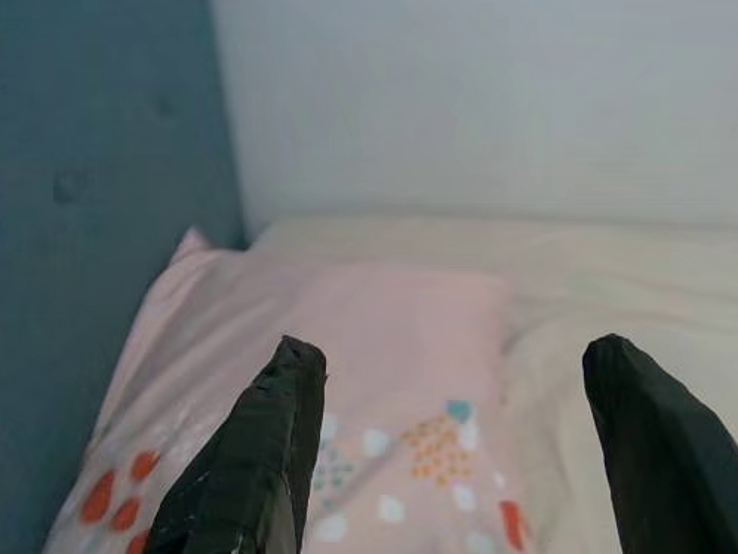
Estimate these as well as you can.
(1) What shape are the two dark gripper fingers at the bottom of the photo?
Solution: They are long and taper to blunt, rounded tips.
(2) Of the spot at (507, 317) and the dotted cushion located at (415, 541), is the latter farther from the camera? True or false?
Solution: False.
(3) please estimate depth for the spot at (552, 234)
Use cm. Leave out the unit.
Solution: 94.0
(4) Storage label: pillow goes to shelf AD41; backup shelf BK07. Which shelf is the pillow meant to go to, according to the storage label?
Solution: The pillow is meant to go to shelf AD41.
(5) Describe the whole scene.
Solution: A pink pillow with white, orange, red and teal marks lies on a cream cloth-like surface, with a blue-grey surface on the left and a plain pale wall behind. Two black gripper fingers reach up from the bottom of the view. The image is somewhat blurry.
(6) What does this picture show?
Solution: A robot gripper's two dark fingers are in front of a pale pink patterned pillow lying on a cream surface.
